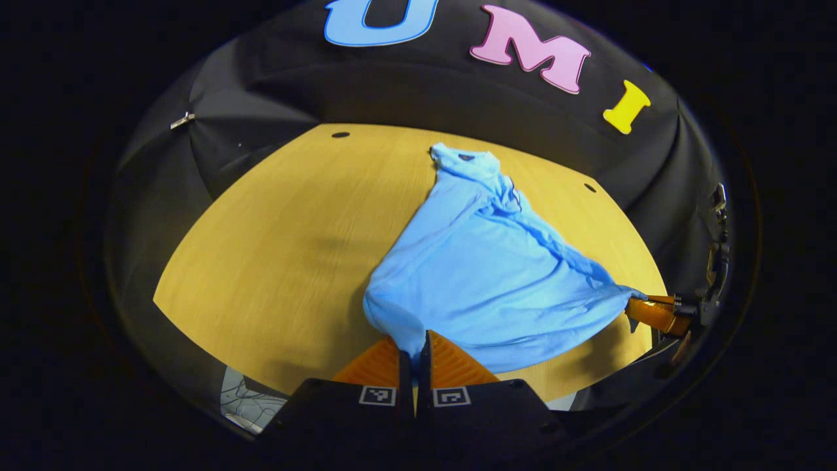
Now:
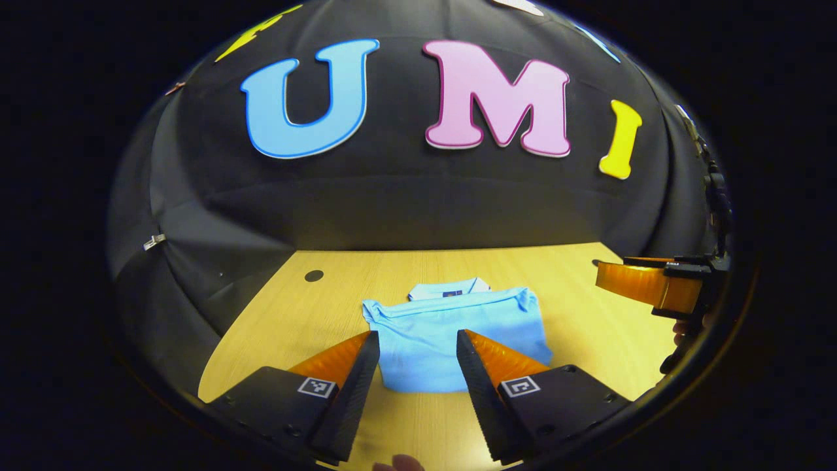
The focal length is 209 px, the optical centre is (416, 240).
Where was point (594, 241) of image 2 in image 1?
[590, 176]
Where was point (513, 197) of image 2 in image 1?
[525, 108]
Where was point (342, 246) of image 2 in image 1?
[371, 120]
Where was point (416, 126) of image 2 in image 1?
[464, 44]
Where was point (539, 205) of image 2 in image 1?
[545, 123]
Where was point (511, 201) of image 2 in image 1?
[522, 111]
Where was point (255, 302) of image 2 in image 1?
[280, 154]
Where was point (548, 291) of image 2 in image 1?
[542, 182]
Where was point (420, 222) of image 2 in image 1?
[446, 108]
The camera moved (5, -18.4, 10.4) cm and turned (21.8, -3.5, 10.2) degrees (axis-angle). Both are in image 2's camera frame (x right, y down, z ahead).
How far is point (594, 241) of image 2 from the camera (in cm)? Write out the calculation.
Same point in image 1: (590, 176)
Lens distortion: too large to triangulate
Depth by eye ≈ 55.6 cm
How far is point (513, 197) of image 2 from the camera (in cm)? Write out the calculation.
Same point in image 1: (525, 108)
Lens distortion: too large to triangulate
Depth by eye ≈ 46.1 cm
